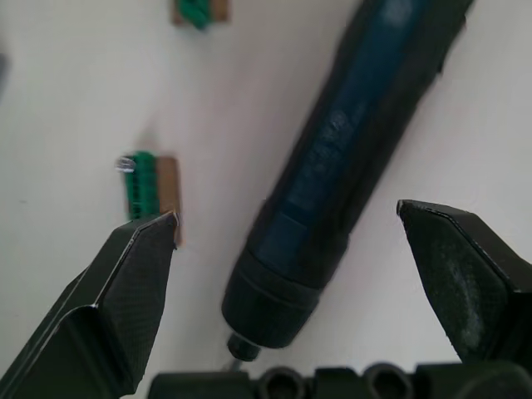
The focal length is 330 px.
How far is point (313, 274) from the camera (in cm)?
12.0
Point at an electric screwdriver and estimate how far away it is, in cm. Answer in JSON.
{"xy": [396, 43], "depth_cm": 10.5}
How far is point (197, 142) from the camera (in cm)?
15.7
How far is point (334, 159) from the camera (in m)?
0.111
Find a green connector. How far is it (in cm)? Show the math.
Location: (200, 14)
Edge pixels: (181, 14), (210, 14)
Apparent size = 210 - 181 = 29 px
Actual size ≈ 1.3 cm
Depth = focal length × actual size / apparent size = 330 × 1.3 / 29 = 14.8 cm
